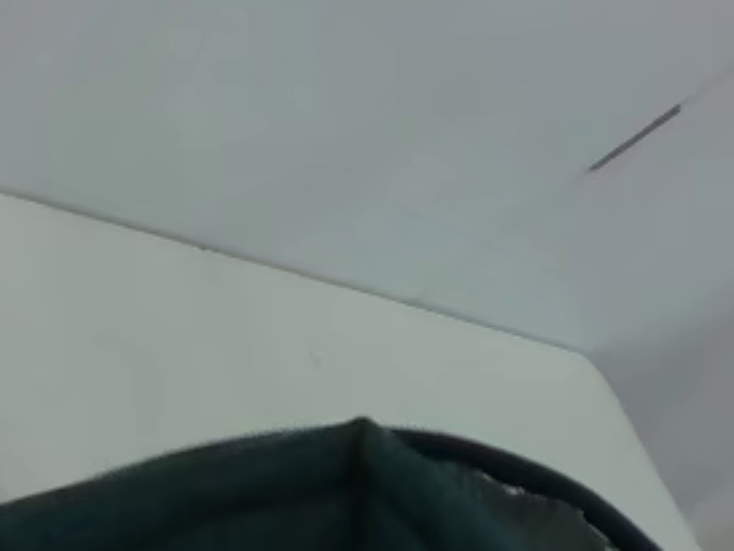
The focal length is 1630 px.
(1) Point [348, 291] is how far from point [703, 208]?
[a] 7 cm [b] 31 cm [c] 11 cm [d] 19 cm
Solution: [d]
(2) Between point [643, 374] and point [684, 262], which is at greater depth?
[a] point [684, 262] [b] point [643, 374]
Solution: [b]
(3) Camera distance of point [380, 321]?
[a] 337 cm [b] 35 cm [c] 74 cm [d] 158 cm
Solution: [c]
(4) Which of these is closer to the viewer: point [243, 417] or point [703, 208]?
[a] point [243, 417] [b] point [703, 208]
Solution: [a]
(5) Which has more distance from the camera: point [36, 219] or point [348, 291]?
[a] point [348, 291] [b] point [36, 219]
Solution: [a]
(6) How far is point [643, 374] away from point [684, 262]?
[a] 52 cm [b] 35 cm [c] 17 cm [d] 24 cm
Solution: [c]
